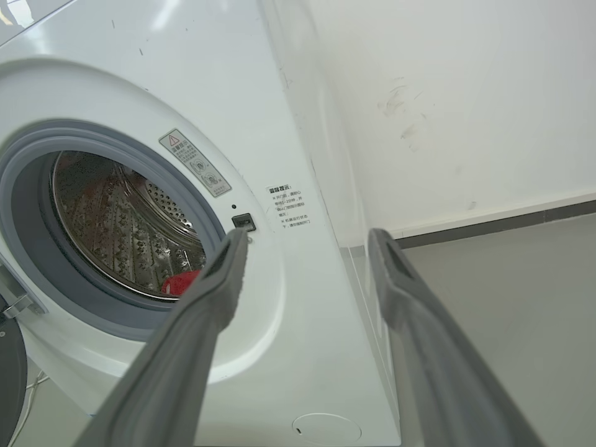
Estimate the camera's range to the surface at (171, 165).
~0.329 m

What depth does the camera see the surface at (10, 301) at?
~0.468 m

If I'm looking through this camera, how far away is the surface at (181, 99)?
~0.269 m

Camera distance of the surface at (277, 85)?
~0.252 m

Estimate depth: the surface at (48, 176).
~0.447 m

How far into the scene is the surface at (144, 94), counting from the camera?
~0.286 m

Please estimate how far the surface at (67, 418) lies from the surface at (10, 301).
~0.684 m

